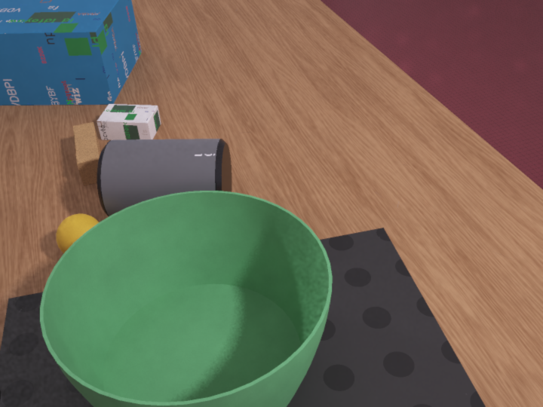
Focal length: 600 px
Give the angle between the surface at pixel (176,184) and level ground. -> 60°
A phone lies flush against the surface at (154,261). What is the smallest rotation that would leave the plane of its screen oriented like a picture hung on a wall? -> 15°
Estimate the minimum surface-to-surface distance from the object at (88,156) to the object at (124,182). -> 1.2 inches
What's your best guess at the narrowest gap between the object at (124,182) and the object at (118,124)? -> 3.3 inches
